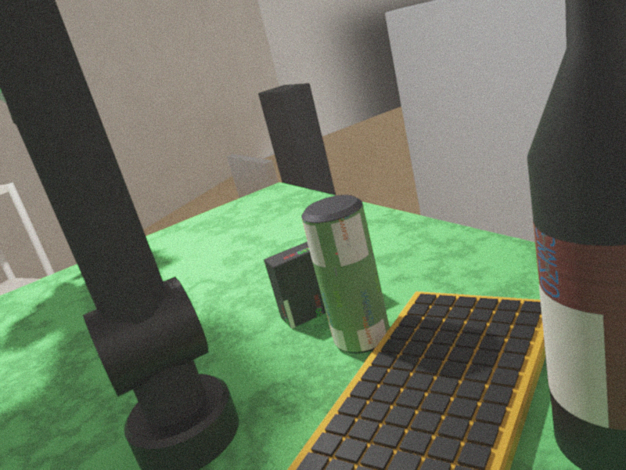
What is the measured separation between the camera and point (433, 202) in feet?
7.237

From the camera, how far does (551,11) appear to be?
1.486 m

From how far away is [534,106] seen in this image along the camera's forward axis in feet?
5.400

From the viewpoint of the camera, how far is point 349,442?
0.365 meters

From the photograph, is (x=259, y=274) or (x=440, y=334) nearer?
(x=440, y=334)

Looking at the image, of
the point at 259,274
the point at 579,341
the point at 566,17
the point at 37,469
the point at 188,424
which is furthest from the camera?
the point at 259,274

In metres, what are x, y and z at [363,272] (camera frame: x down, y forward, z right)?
(0.031, 0.456, 0.042)

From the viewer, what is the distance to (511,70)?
1.664m

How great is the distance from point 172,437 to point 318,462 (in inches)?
4.20

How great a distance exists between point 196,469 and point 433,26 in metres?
1.769

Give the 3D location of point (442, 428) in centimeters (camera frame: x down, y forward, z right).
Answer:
(12.6, 35.7, 8.4)

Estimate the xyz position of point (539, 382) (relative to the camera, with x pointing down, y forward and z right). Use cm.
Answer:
(10.7, 39.8, 16.5)

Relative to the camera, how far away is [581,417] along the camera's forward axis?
0.307m

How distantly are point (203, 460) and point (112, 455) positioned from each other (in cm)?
9.3

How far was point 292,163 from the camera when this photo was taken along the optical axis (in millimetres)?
2374

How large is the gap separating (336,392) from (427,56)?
1.708m

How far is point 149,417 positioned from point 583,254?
12.25 inches

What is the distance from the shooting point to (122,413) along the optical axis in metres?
0.486

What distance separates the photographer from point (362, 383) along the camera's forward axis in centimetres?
41.9

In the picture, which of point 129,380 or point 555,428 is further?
point 129,380

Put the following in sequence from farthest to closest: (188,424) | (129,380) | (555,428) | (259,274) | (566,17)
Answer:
(259,274) → (188,424) → (129,380) → (555,428) → (566,17)

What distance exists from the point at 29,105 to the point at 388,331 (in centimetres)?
32.5

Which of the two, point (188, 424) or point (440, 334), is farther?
point (440, 334)
